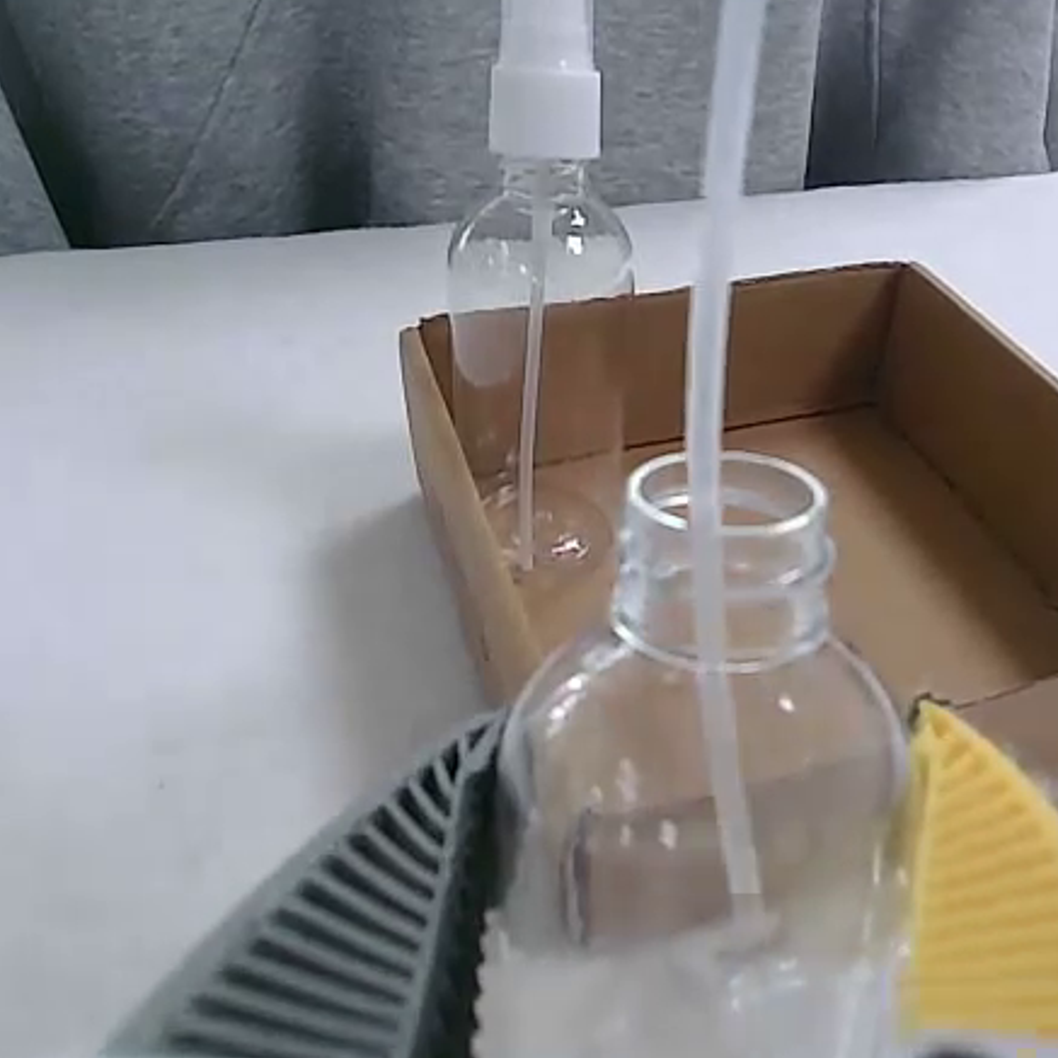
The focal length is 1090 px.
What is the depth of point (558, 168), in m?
0.232
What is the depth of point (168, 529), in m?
0.311
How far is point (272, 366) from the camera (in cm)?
37.7
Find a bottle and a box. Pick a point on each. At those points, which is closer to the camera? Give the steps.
Bottle: pixel (543, 240), depth ≈ 24.0 cm
Box: pixel (1032, 579), depth ≈ 30.6 cm
Comparison: 24.0 < 30.6
Closer: bottle
